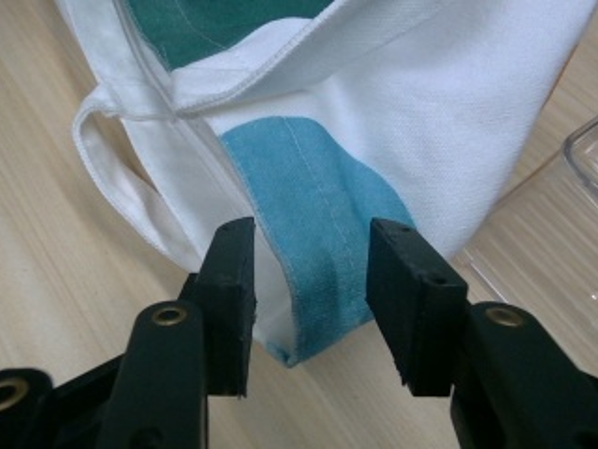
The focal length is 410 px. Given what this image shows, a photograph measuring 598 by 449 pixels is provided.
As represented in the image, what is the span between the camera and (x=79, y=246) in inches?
6.81

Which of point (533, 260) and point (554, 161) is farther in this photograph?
point (554, 161)

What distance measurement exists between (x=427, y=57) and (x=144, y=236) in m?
0.130

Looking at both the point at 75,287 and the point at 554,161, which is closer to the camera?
the point at 75,287

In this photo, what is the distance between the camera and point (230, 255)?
84mm

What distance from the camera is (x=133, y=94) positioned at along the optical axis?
0.178 metres

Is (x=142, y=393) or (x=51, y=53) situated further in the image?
(x=51, y=53)

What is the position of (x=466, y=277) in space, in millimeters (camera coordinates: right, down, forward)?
(77, 25, 191)

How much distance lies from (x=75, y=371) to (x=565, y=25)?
0.218 metres

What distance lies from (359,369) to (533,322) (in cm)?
10.9

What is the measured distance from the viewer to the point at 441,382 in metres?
0.077

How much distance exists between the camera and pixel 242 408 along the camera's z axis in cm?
15.6

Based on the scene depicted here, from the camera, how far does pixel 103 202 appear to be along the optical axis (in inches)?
7.17

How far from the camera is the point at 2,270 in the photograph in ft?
0.540

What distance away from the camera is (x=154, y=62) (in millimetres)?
189

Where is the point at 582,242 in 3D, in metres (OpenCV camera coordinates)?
(0.140, 0.009, 0.207)

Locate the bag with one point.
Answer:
(303, 204)

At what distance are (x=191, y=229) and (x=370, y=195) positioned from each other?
0.229 feet
